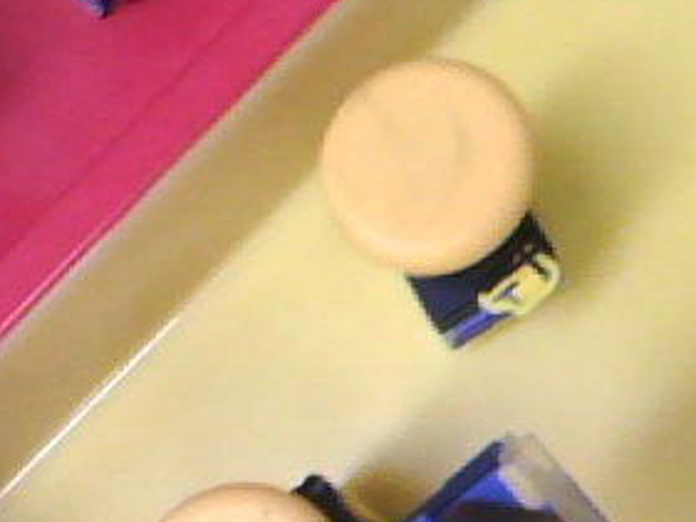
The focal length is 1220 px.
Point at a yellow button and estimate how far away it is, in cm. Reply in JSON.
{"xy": [427, 159], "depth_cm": 21.0}
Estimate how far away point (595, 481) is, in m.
0.27
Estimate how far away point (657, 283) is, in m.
0.27
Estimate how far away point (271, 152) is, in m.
0.28
